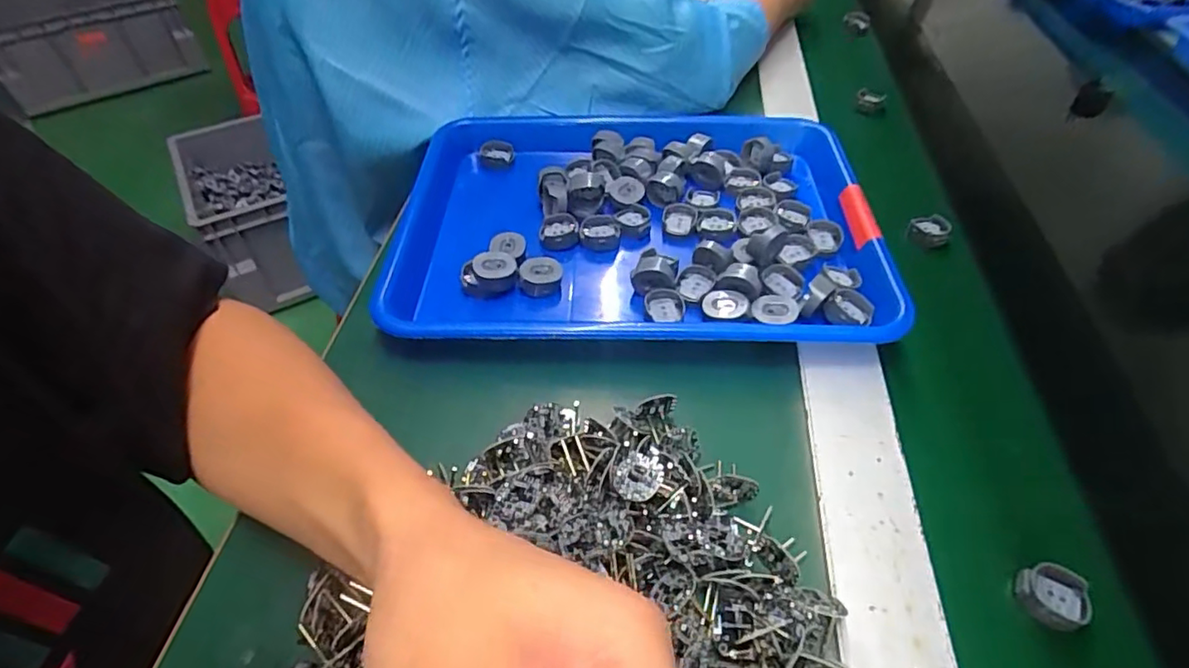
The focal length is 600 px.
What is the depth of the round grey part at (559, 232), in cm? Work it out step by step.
Endpoints: (539, 233), (579, 233)
Real size ≈ 2.9 cm
Size in the image = 579 - 539 = 40 px
Distance from the camera = focal length * real size / size in the image = 600 * 2.9 / 40 = 43.5 cm
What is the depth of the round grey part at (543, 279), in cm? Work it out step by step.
Endpoints: (518, 277), (562, 277)
Real size ≈ 3.0 cm
Size in the image = 562 - 518 = 44 px
Distance from the camera = focal length * real size / size in the image = 600 * 3.0 / 44 = 40.9 cm
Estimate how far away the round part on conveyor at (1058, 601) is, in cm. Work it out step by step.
Endpoints: (1014, 596), (1089, 596)
Real size ≈ 3.6 cm
Size in the image = 1089 - 1014 = 75 px
Distance from the camera = focal length * real size / size in the image = 600 * 3.6 / 75 = 28.8 cm
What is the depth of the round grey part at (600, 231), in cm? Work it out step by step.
Endpoints: (579, 233), (621, 233)
Real size ≈ 3.0 cm
Size in the image = 621 - 579 = 42 px
Distance from the camera = focal length * real size / size in the image = 600 * 3.0 / 42 = 42.9 cm
